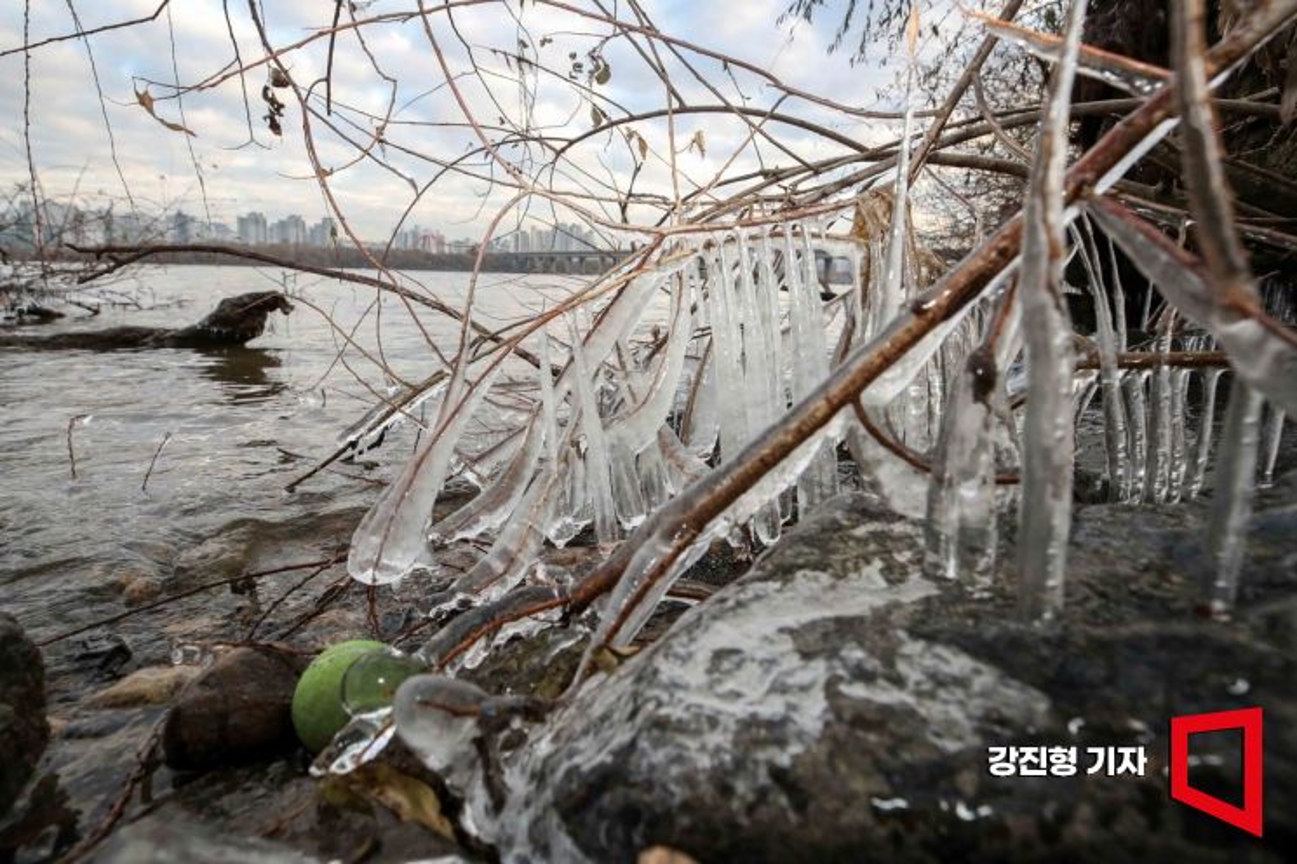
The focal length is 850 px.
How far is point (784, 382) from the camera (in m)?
0.605
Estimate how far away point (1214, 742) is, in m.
0.292
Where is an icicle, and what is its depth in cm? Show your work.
Position in the image: (759, 370)
Opposite edges: (742, 237), (770, 544)
Size in pixels = √((770 - 742)² + (544 - 237)²) = 308 px
Actual size ≈ 21.2 cm
Depth = focal length · actual size / size in pixels = 850 · 21.2 / 308 = 58.5 cm
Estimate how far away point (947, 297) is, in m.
0.341
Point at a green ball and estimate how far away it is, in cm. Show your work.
Position in the image: (326, 694)
Opposite edges: (303, 742), (354, 640)
Size in pixels = √((354 - 303)² + (742 - 640)²) = 114 px
Actual size ≈ 6.5 cm
Depth = focal length · actual size / size in pixels = 850 · 6.5 / 114 = 48.5 cm
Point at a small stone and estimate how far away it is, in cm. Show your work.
Position in the image: (234, 711)
Opposite edges: (166, 762), (300, 661)
Size in pixels = √((300 - 166)² + (762 - 661)²) = 168 px
Actual size ≈ 9.7 cm
Depth = focal length · actual size / size in pixels = 850 · 9.7 / 168 = 49.1 cm
